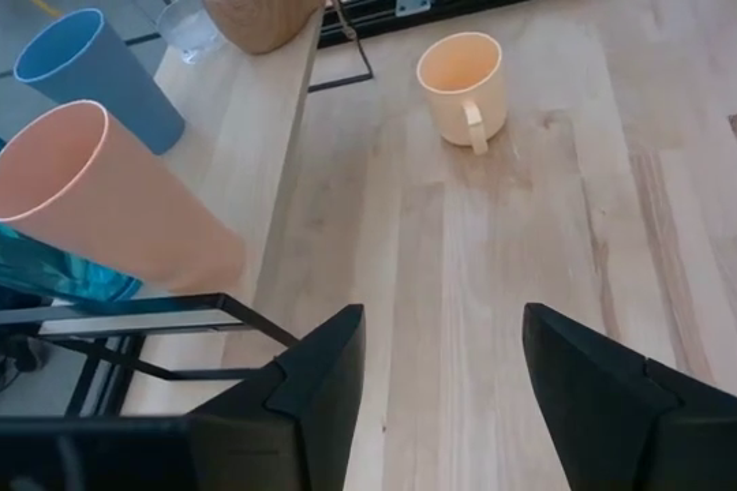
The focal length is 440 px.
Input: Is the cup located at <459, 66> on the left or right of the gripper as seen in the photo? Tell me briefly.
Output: The cup located at <459, 66>? right.
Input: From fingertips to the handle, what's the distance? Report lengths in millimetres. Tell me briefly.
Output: Approximately 345 mm.
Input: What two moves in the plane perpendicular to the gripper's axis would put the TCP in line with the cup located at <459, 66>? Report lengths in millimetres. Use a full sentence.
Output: It's 46 mm to the right and 80 mm up in the gripper's frame.
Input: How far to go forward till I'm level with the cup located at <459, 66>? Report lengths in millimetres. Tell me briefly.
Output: Estimated 423 mm.
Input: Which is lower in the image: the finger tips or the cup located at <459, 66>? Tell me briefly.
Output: In the image, the finger tips appear lower than the cup located at <459, 66>.
